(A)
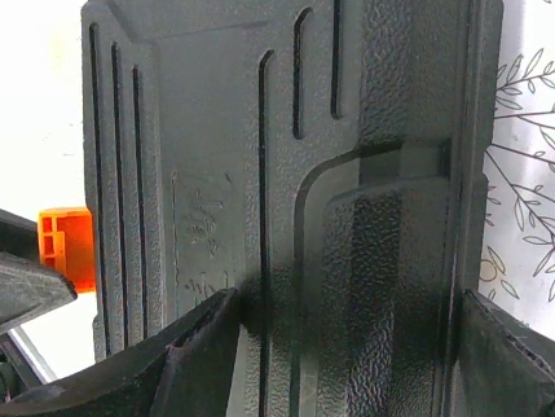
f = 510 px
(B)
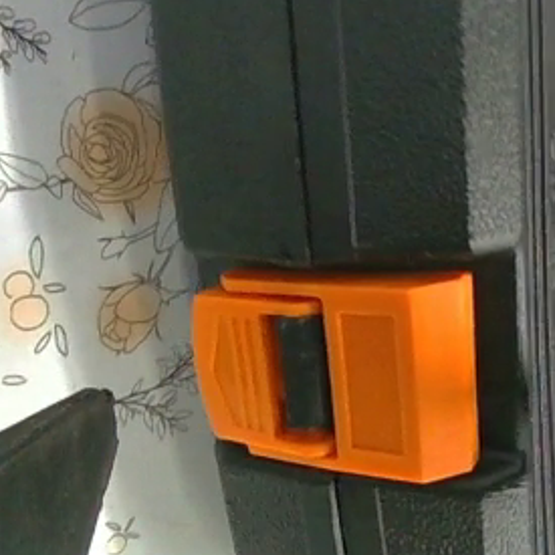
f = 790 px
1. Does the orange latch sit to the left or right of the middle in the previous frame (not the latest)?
left
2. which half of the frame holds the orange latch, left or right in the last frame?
right
